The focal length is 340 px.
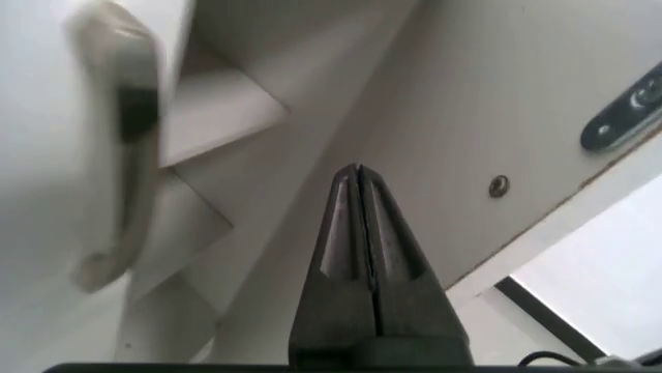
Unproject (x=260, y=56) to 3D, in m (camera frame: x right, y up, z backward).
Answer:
(-0.063, 0.132, -0.327)

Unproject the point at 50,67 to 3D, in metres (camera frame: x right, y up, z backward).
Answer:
(-0.068, 0.031, -0.084)

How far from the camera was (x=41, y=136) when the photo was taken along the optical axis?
91 mm

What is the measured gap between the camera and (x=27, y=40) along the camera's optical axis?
0.253ft

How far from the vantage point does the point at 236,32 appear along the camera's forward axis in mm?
323

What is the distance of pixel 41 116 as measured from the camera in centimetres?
8.8

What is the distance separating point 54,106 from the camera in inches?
3.50

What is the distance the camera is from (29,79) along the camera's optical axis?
0.268 ft

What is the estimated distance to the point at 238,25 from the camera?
12.54 inches

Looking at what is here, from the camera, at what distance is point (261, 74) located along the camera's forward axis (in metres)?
0.339

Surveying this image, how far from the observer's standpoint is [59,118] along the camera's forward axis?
9.2 cm
